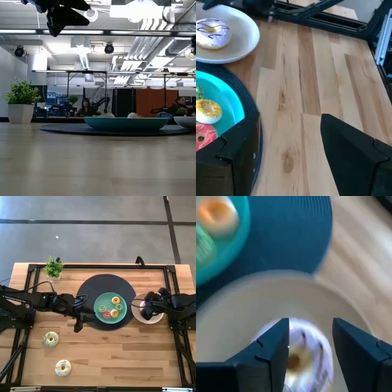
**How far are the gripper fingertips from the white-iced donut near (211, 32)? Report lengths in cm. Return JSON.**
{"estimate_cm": 36.8}

